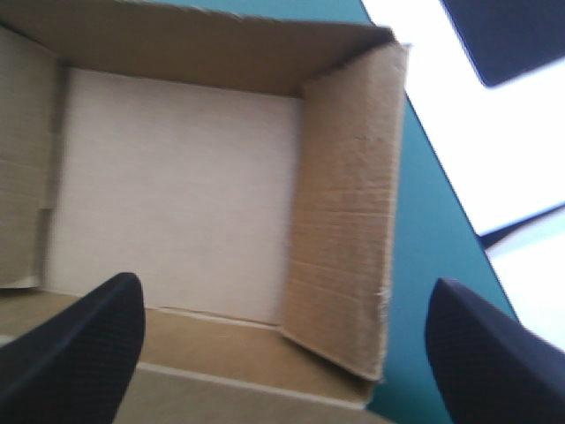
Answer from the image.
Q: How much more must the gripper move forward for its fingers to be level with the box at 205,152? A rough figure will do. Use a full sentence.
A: The forward offset of the box at 205,152 from the gripper's fingertips along the tool axis is 24 cm.
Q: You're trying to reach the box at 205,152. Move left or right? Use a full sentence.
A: To grasp the box at 205,152, the jaws have to slide left.
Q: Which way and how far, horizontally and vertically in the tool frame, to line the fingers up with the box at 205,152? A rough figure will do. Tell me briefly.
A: The gripper should go 6 cm left and 2 cm down.
